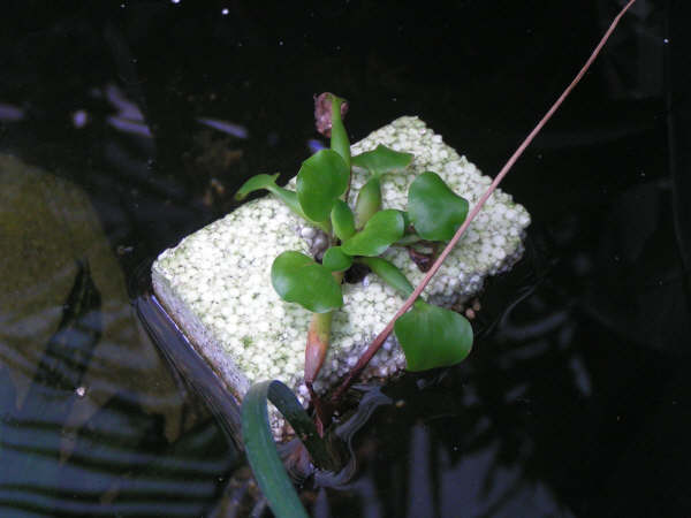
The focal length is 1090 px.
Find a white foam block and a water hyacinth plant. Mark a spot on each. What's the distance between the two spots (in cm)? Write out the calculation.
White foam block: at (280, 328), depth ≈ 43.5 cm
Water hyacinth plant: at (366, 244), depth ≈ 42.2 cm
Difference in the image plane ≈ 4.8 cm
Depth difference = 43.5 - 42.2 = 1.3 cm
Total distance = √(difference in the image plane² + depth difference²) = √(4.8² + 1.3²) = 5.0 cm
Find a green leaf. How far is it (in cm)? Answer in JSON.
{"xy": [276, 192], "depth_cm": 45.5}
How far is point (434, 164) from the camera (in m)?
0.482
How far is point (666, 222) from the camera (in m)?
0.504
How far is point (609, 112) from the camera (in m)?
0.543
